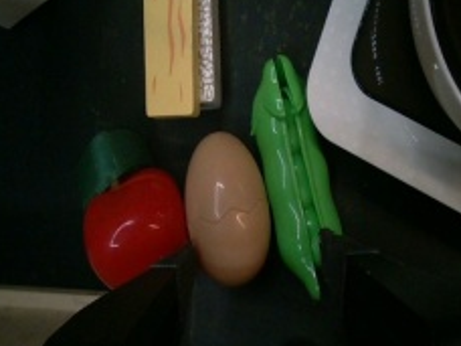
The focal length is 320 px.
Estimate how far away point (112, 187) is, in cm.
17.1
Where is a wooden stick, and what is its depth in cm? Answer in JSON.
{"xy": [180, 25], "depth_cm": 16.1}
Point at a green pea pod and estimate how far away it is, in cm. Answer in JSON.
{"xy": [296, 175], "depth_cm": 16.0}
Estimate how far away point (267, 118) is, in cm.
16.2
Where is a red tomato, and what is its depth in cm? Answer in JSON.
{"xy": [132, 229], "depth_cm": 15.8}
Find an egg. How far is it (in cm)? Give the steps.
Position in the image: (229, 207)
Edges: (187, 216), (267, 202)
Apparent span = sqrt((267 - 187)**2 + (216 - 202)**2) = 81 px
Physical span ~ 3.9 cm
Depth = focal length * physical span / apparent span = 320 * 3.9 / 81 = 15.4 cm
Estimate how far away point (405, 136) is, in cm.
14.5
